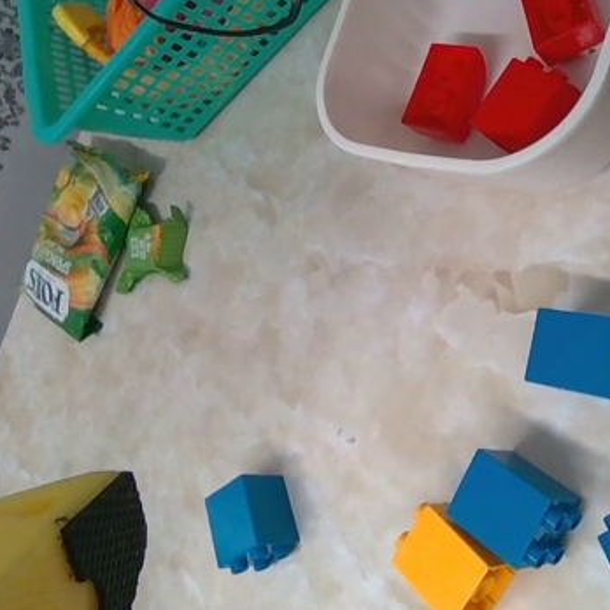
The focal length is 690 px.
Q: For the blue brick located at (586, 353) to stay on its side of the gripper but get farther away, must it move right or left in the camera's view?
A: right
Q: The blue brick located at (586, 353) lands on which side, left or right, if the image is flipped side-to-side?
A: left
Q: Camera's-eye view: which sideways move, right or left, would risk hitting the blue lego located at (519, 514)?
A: right
